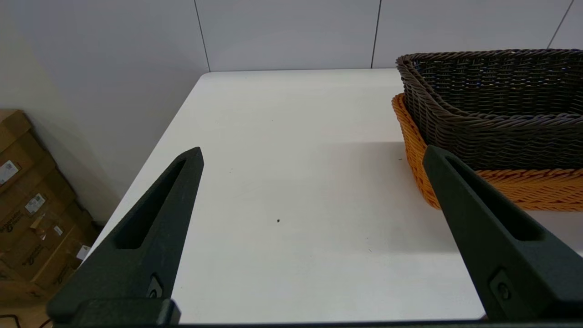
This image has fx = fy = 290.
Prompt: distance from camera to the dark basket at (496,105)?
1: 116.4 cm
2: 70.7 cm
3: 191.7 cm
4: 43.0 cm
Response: 4

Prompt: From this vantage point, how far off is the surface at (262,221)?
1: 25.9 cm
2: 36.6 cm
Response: 2

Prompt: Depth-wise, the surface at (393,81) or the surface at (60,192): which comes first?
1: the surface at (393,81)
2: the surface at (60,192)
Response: 1

